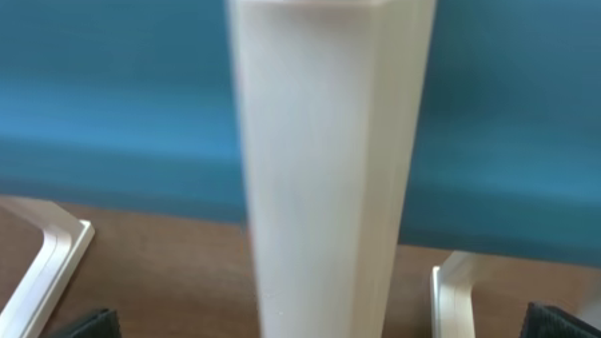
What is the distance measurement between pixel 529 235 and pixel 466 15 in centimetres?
5.1

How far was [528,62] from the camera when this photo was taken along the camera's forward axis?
0.08 metres

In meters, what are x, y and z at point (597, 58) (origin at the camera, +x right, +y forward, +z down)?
(0.051, 0.072, -0.019)

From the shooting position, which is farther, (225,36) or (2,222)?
(2,222)

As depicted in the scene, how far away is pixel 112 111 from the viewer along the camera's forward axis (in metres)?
0.10

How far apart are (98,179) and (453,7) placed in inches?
3.40

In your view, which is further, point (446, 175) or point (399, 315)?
point (399, 315)

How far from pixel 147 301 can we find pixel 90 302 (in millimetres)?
41

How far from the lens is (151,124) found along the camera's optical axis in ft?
0.32

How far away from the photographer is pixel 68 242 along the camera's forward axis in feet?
1.09

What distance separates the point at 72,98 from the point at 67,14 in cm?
1.9

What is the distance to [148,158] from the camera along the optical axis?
0.10 m

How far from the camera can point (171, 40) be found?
0.09 m

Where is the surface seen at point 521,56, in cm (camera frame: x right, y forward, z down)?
(3.9, 7.6, -2.0)

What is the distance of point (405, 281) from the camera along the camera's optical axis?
325mm

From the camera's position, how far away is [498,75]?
7.8cm

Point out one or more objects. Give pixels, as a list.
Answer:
- white pipette [319, 175]

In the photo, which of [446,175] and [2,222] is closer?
[446,175]
